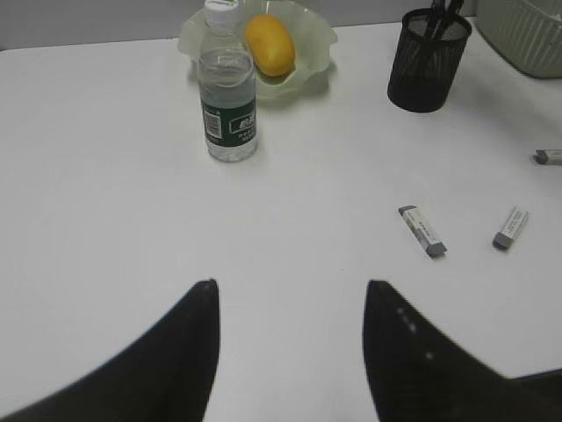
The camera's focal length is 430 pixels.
Operator: How far is the bottle at pixel (225, 66) from the fingertips, broken down into sideways, up-down and forward-back?
Robot: 0.057 meters left, 0.041 meters up, 0.325 meters forward
Operator: Along the tool's pointing axis, how far past the tip is the grey-and-white eraser at pixel (506, 236)?
Robot: roughly 0.276 meters
Operator: does the gripper need to shift left to line up with the grey-and-white eraser at pixel (506, 236)
Reply YES or NO.
Robot: NO
